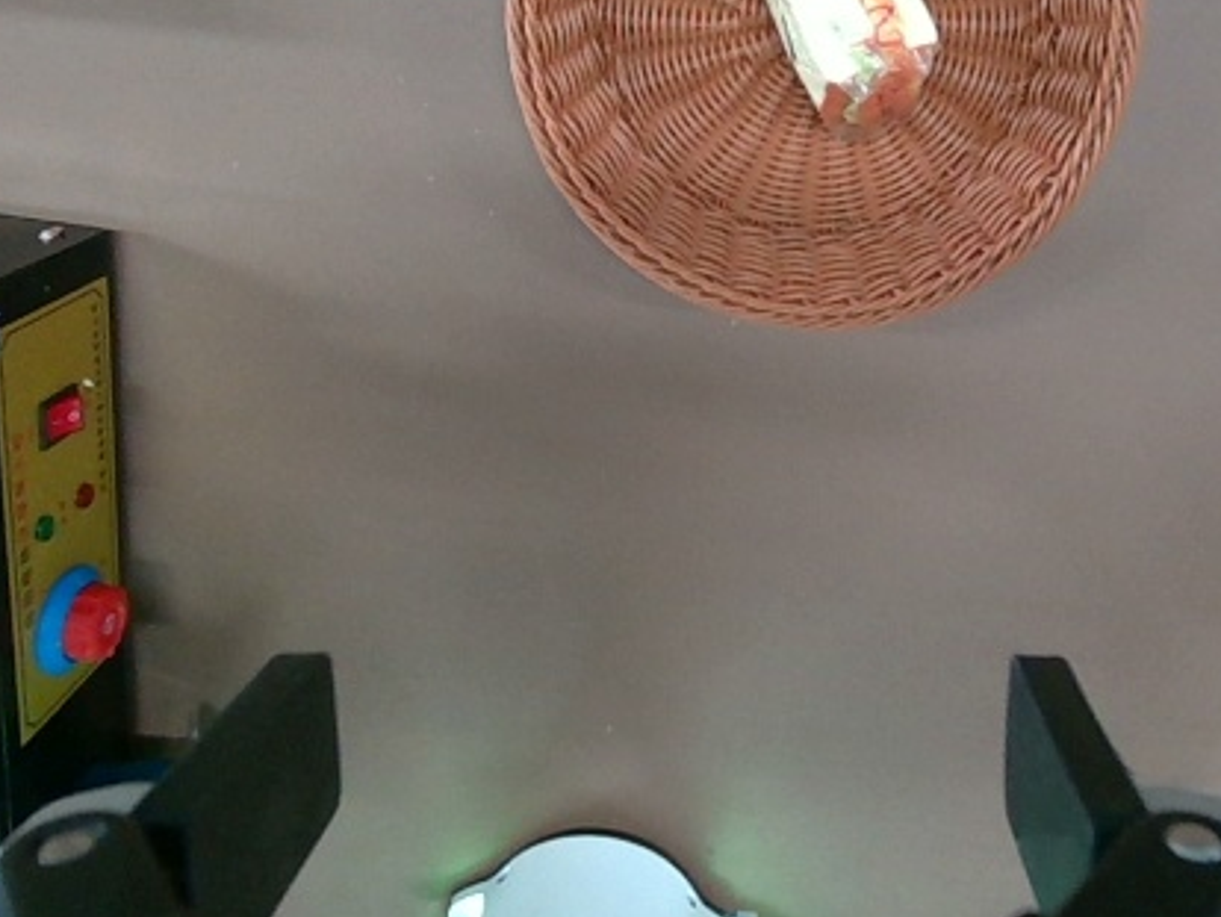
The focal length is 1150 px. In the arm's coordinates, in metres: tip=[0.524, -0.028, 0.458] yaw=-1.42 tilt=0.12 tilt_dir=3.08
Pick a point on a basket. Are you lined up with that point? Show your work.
Basket: pixel (676, 128)
Spot straight below the gripper: (758, 171)
Offset right in the picture ≈ -0.041 m
Offset up in the picture ≈ 0.022 m
Picture right, in the arm's axes = (cos(yaw), sin(yaw)) = (cos(-1.42), sin(-1.42)) = (0.150, -0.989)
Picture up, in the arm's axes = (-sin(yaw), cos(yaw)) = (0.989, 0.150)
Move = offset right × picture right + offset up × picture up = -0.041 × (0.150, -0.989) + 0.022 × (0.989, 0.150) = (0.016, 0.044) m
Goal = tip + move = (0.524, -0.028) + (0.016, 0.044) = (0.540, 0.016) m
Length of the move = √(0.016² + 0.044²) = 0.047 m
Lined up (within 0.02 m)? 0.047 ≥ 0.02, so no
